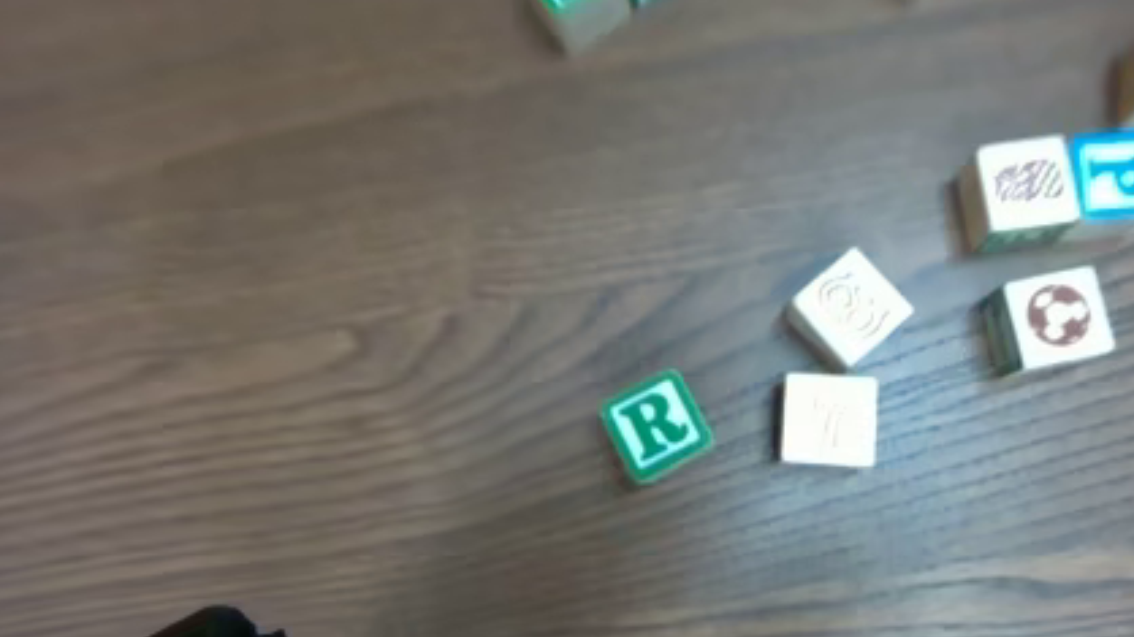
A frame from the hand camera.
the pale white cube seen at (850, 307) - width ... 3.3cm
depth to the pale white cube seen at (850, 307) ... 29.7cm
